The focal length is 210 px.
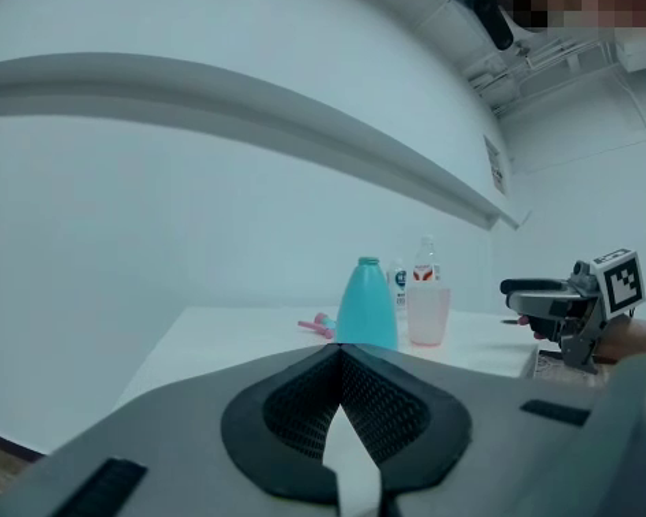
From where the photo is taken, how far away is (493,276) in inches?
58.81

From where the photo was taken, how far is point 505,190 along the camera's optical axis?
1528mm

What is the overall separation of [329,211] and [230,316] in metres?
0.53

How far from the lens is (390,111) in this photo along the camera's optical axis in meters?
0.80

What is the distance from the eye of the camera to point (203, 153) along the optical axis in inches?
23.64

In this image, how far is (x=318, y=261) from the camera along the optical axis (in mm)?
768

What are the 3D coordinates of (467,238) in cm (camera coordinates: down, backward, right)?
(-13.4, -130.2, 104.7)

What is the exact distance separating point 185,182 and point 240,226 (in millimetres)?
231

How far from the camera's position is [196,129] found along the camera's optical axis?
0.59m

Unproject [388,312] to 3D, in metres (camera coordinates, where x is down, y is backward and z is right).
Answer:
(0.065, -0.235, 0.076)

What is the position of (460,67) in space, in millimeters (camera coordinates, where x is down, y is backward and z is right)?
(-1898, -1320, 1353)

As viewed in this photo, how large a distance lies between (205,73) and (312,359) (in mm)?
849

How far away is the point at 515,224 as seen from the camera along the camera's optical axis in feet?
5.36

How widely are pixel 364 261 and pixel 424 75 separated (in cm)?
157.8

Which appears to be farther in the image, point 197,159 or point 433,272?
point 197,159

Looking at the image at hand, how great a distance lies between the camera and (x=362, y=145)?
0.86m

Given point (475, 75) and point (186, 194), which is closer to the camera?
point (186, 194)

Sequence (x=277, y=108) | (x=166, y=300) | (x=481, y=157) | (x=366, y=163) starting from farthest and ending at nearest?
(x=481, y=157)
(x=366, y=163)
(x=277, y=108)
(x=166, y=300)

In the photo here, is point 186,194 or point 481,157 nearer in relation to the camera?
point 186,194

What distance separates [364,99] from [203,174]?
2.339 feet

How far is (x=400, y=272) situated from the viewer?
24.96 inches

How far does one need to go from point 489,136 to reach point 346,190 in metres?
1.85

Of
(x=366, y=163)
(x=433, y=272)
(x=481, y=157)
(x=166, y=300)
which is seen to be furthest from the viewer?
(x=481, y=157)
